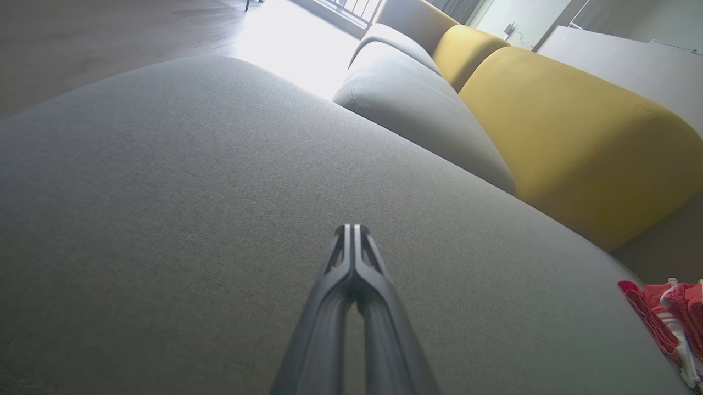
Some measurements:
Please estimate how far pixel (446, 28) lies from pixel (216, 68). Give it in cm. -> I get 228.6 centimetres.
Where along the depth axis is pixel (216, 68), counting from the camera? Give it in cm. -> 39.7 centimetres or so.
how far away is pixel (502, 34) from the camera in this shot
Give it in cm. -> 181.8 centimetres or so.
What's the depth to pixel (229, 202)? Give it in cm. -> I'd estimate 23.0 centimetres.
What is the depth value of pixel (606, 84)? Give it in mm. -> The camera is 674 millimetres from pixel (606, 84).
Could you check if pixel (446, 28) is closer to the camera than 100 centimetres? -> No
